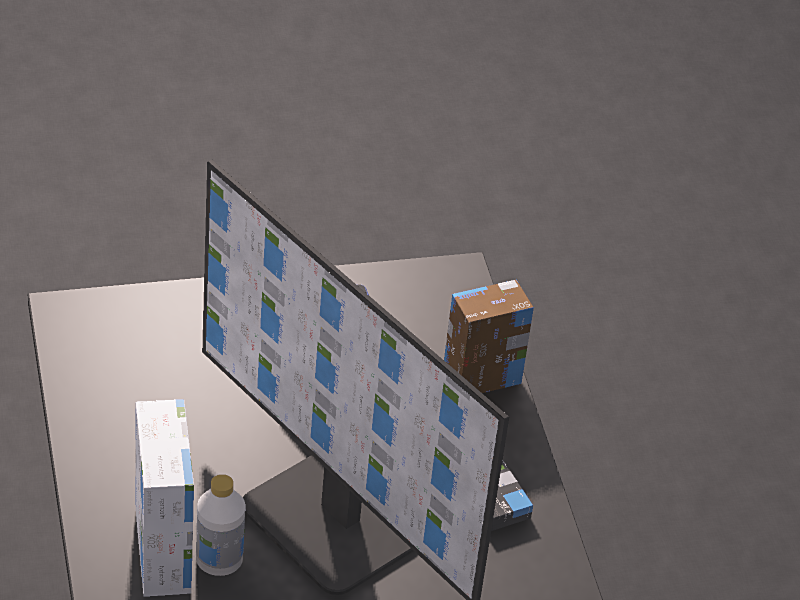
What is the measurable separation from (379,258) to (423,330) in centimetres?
121.0

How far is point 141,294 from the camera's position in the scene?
3621 mm

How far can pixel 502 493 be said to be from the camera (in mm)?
3348

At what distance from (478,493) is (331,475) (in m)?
0.36

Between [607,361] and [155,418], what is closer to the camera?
[155,418]

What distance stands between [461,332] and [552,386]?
46.14 inches

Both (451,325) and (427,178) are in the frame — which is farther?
(427,178)

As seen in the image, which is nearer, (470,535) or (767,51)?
(470,535)

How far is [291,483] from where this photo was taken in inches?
132.12

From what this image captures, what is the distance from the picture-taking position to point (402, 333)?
9.666ft

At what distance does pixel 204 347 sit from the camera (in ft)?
11.10

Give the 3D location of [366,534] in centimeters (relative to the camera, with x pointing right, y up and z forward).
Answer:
(-4.7, -32.6, 329.9)

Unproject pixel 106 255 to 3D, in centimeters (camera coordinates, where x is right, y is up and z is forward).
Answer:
(-58.8, 8.9, 475.7)

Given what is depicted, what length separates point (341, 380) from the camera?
311.4 centimetres

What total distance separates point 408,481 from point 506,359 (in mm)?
453

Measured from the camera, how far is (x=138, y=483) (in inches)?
125.55

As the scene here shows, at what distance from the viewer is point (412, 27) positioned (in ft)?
17.62
